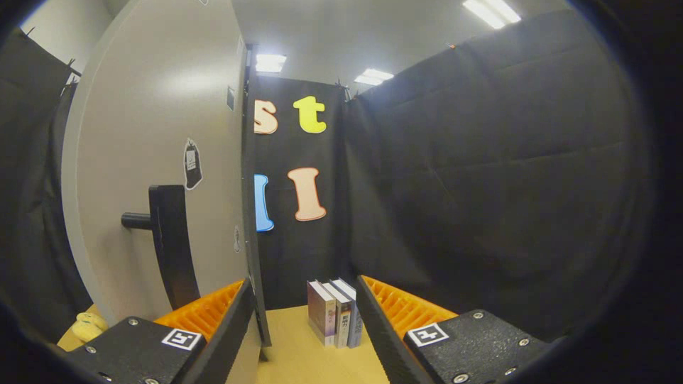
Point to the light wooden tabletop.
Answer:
(308, 379)

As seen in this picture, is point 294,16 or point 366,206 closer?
point 366,206

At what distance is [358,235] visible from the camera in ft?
4.225

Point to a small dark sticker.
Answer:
[192, 162]

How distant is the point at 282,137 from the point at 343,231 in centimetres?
71.9

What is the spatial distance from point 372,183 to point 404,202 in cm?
26.9

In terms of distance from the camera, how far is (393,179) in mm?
1147

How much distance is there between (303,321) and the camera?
2.386ft

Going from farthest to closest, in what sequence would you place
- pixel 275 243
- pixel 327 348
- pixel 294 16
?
pixel 294 16 → pixel 275 243 → pixel 327 348

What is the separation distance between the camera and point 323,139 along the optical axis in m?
1.397

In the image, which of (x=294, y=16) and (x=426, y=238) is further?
(x=294, y=16)

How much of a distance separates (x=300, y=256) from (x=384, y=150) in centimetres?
78.6

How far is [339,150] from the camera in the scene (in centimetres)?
143.3

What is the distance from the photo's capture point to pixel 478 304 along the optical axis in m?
0.687

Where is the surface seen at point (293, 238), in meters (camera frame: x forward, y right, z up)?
(1.196, -0.249, -0.284)

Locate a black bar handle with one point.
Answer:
(170, 244)

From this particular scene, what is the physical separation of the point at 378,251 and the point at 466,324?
3.851 ft

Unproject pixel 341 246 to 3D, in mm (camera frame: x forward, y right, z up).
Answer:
(1315, 4, -362)

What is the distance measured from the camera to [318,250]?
1.249 metres

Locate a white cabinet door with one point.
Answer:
(159,152)

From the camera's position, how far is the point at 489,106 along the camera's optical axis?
0.673m
